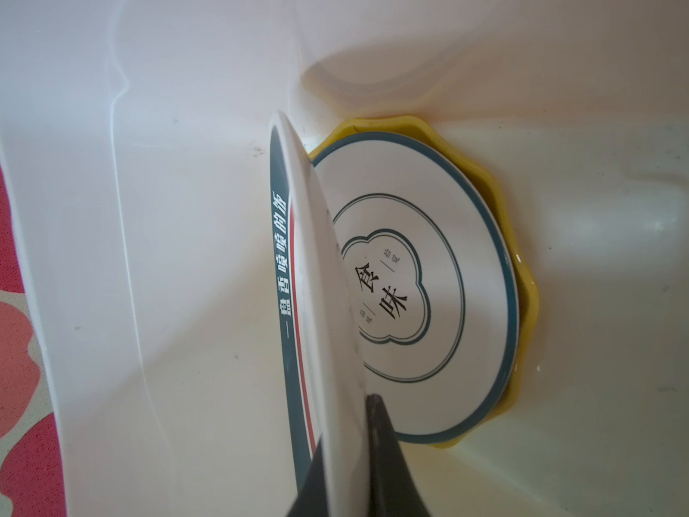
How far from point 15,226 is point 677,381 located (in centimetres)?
34.3

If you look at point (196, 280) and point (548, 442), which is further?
point (196, 280)

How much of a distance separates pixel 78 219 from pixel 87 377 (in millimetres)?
103

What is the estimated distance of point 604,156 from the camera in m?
0.118

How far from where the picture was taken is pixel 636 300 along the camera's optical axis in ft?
0.392

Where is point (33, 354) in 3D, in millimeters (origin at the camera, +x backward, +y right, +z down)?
(-419, -426, 122)

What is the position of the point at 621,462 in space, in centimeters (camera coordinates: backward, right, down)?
(-13.4, 13.0, 8.9)

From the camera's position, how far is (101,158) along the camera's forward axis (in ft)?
0.625

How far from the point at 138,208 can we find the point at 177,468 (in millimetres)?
163

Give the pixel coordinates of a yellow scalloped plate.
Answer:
[524,287]

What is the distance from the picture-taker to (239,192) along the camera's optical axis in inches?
9.99

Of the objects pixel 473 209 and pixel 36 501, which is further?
pixel 36 501

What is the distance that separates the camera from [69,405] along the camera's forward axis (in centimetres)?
20.6

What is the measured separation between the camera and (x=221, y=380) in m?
0.248

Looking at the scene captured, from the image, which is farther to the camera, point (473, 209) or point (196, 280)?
point (196, 280)

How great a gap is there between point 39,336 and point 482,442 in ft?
0.947

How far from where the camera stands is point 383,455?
2.70 inches

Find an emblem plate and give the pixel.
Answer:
(430, 291)

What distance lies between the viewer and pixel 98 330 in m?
0.212
